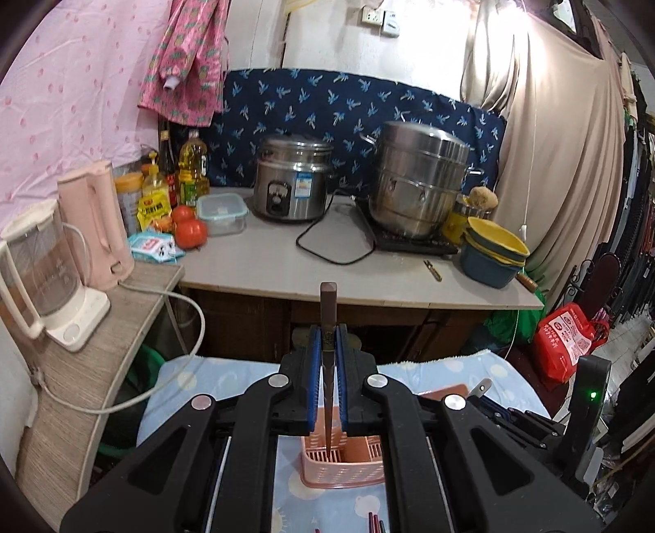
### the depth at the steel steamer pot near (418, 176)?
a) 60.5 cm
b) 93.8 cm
a) 60.5 cm

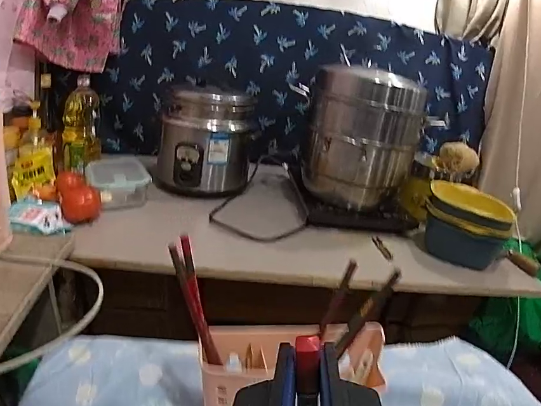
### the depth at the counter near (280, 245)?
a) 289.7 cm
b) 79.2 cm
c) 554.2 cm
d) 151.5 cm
b) 79.2 cm

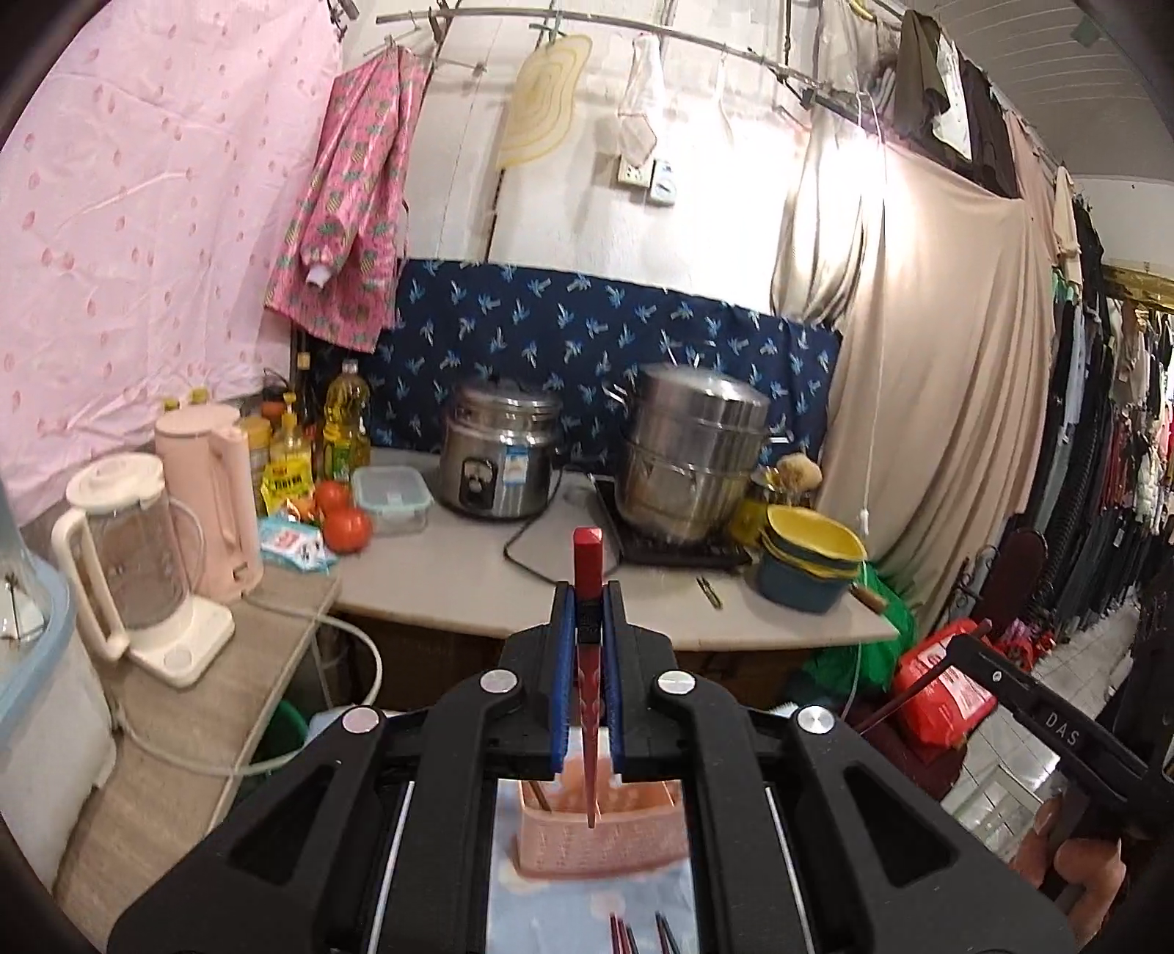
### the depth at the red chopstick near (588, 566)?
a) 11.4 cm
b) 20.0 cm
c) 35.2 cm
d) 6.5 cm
a) 11.4 cm

